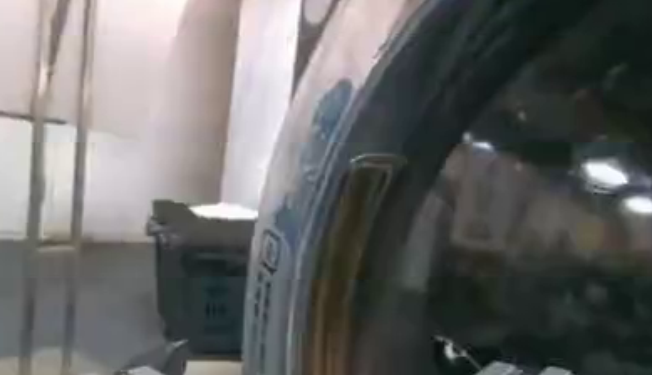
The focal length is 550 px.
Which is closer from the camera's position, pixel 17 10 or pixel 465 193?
pixel 465 193

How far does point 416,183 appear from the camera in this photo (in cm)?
30.2

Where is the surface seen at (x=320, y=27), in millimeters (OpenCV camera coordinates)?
(-4, -104, 365)

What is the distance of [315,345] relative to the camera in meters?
0.30

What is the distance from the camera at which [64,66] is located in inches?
52.00

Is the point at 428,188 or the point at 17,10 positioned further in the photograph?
the point at 17,10

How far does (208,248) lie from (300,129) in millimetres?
1265

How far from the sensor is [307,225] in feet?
0.93

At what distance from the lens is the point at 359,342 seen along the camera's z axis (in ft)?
1.02

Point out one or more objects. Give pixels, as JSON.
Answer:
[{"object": "chrome ring", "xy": [307, 236]}]

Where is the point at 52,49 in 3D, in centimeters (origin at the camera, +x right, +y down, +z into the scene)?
(-66.1, -33.4, 128.8)

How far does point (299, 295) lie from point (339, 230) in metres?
0.04

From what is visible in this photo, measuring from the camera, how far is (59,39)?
1301 mm

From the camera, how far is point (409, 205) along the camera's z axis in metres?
0.31

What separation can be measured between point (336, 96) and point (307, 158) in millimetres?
35

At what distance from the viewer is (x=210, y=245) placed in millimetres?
1504

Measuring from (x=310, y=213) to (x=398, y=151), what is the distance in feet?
0.18
